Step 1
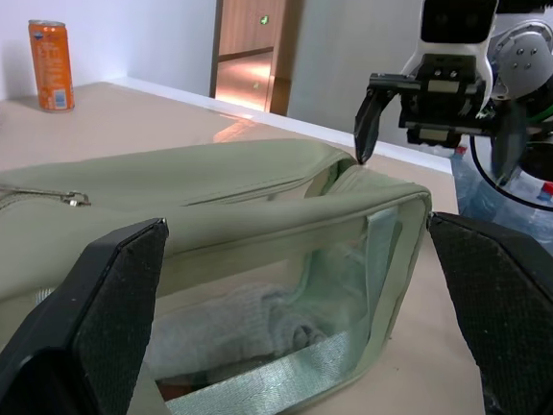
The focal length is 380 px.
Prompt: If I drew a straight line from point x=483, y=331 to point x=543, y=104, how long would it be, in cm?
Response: About 35 centimetres

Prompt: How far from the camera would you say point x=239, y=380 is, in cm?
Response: About 24 centimetres

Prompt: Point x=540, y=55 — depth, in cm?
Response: About 30 centimetres

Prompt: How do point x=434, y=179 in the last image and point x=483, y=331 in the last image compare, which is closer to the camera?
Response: Point x=483, y=331 in the last image

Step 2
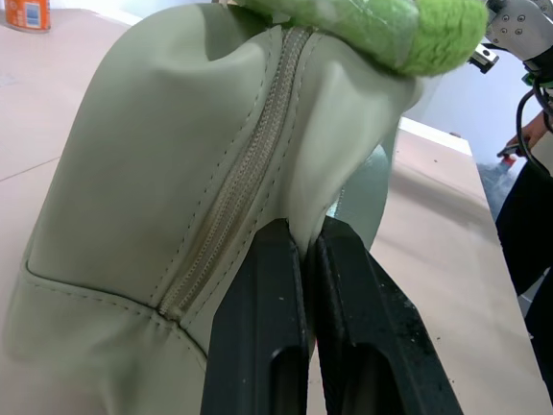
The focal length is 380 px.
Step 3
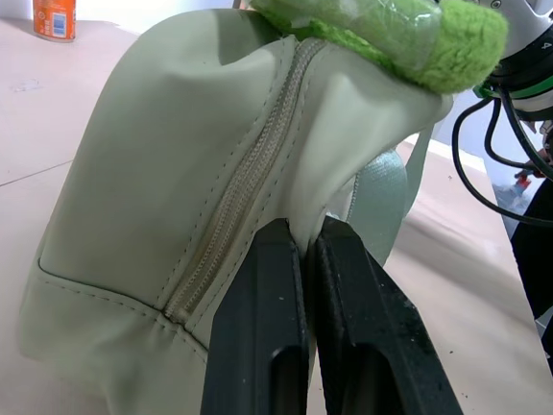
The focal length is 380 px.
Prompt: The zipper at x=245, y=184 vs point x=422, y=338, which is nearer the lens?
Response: Point x=422, y=338

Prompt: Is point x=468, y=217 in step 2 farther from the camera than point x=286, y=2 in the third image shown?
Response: Yes

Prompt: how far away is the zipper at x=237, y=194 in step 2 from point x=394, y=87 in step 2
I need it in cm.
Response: About 5 centimetres

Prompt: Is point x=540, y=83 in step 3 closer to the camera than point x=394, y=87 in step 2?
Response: No

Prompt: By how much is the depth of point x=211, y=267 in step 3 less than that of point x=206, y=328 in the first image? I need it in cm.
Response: 15 centimetres

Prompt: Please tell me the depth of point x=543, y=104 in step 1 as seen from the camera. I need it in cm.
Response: About 34 centimetres

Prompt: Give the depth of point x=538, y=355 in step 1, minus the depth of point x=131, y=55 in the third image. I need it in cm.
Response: -5 centimetres

